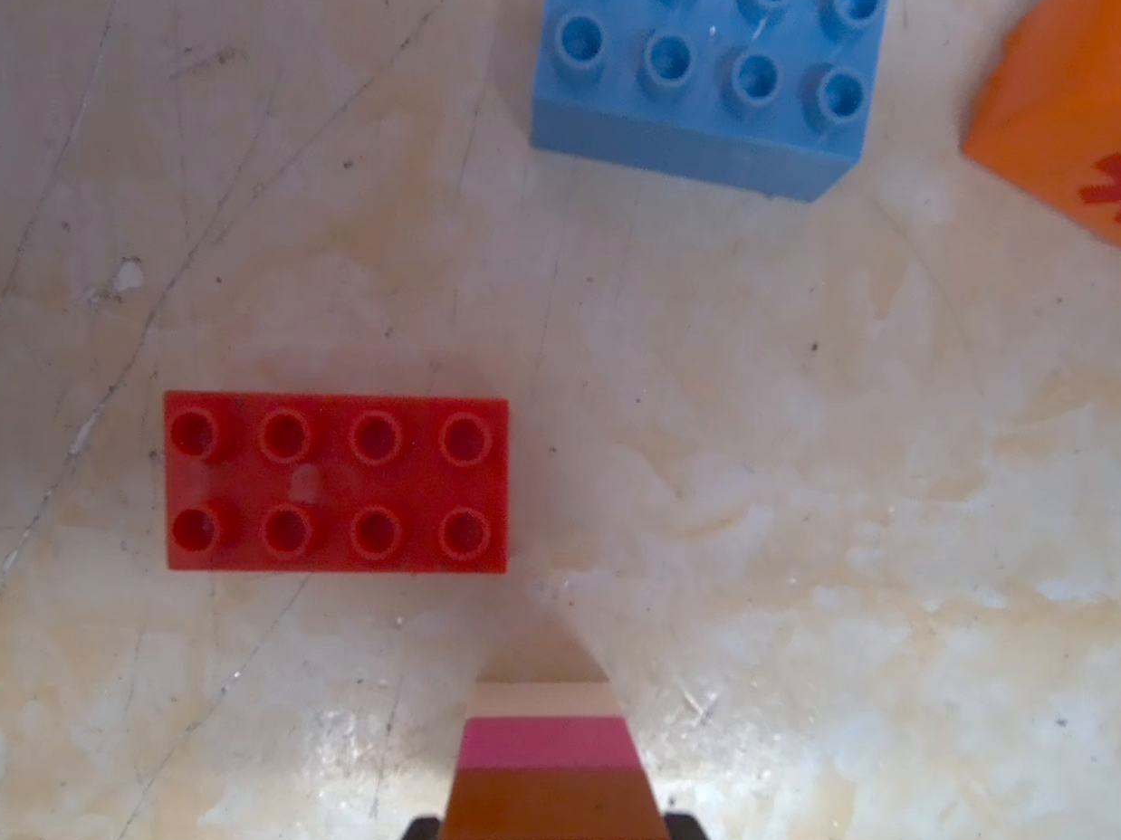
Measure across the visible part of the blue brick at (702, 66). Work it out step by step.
True size ≈ 6.1 cm
Edge pixels: (541, 43), (870, 90)
Size in the image = √((870 − 541)² + (90 − 43)²) = 332 px
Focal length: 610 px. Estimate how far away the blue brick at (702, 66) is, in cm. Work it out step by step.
Depth = focal length × true size ÷ size in the image = 610 × 6.1 ÷ 332 = 11.2 cm
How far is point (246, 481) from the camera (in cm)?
11.3
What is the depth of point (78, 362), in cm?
12.9
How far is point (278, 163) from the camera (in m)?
0.128
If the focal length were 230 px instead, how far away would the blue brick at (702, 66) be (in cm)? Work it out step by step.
Depth = focal length × true size ÷ size in the image = 230 × 6.1 ÷ 332 = 4.2 cm
